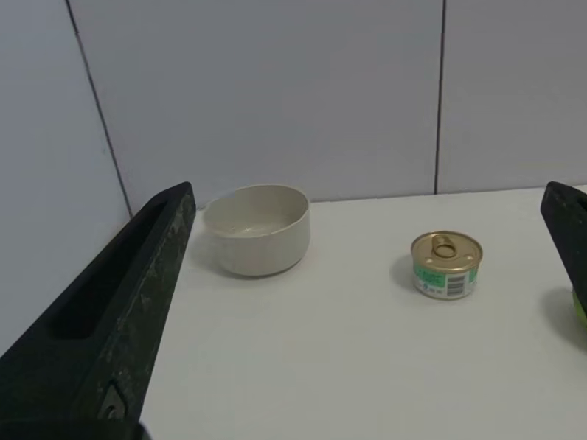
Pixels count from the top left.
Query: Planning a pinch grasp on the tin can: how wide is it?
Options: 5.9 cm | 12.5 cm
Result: 5.9 cm
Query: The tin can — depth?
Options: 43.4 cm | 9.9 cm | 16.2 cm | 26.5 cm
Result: 43.4 cm
